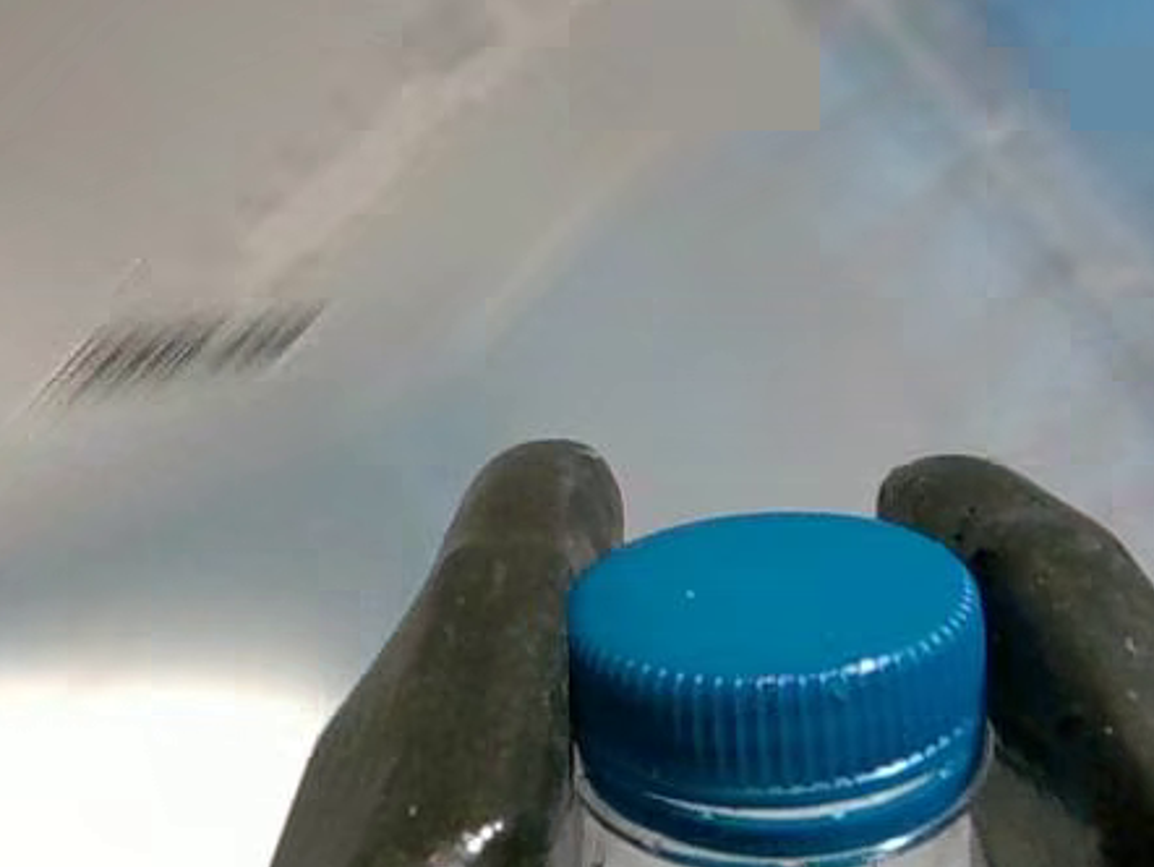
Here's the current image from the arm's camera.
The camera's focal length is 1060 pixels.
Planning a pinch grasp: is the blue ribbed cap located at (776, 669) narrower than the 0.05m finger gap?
yes
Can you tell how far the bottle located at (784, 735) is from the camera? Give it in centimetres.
roughly 6.2cm
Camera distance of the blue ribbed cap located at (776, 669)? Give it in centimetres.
roughly 6.3cm
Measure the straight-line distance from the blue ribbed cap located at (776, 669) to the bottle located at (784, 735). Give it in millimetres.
roughly 4mm
